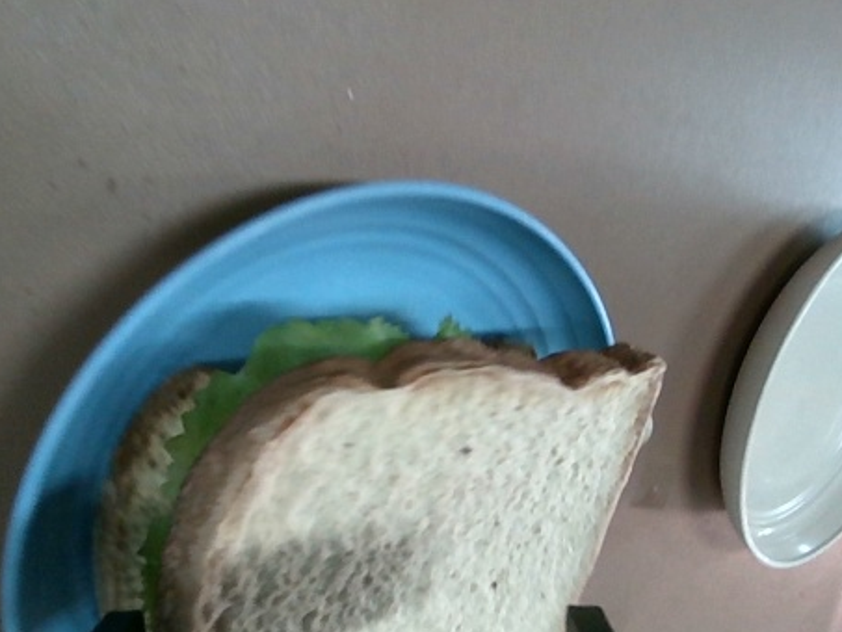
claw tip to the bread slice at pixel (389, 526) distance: 2 cm
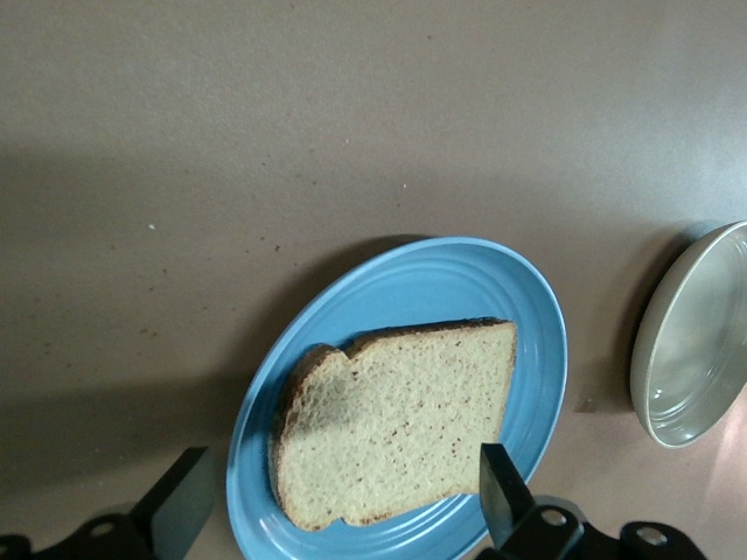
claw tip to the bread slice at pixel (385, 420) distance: 7 cm
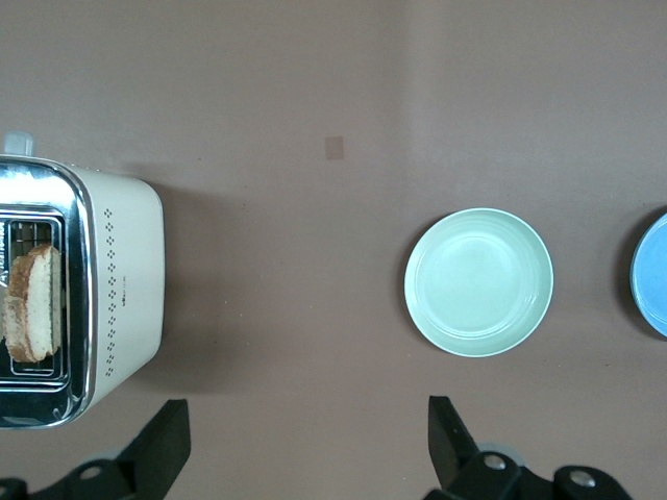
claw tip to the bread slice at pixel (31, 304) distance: 29 cm
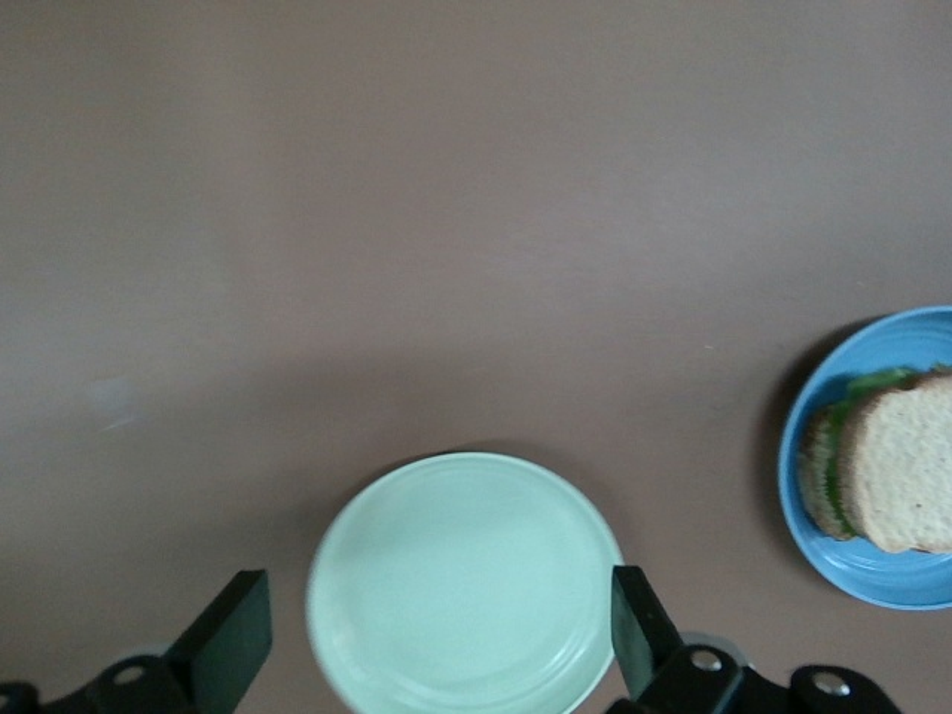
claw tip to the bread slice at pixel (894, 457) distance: 34 cm
